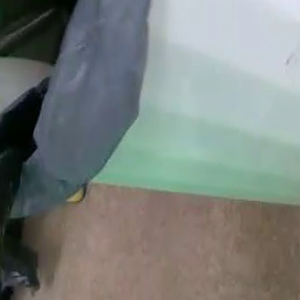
| the spot at 57,165 or the spot at 272,267 in front | the spot at 57,165 |
| depth to the spot at 3,281 | 25.3 inches |
| true distance the spot at 57,165 to the spot at 79,255 | 19.9 inches |
| range the spot at 294,12 to the spot at 3,281 | 25.2 inches |
| the spot at 42,222 ↔ the spot at 106,106 distance | 24.4 inches |
| farther target (the spot at 106,106, the spot at 79,255) | the spot at 79,255 |
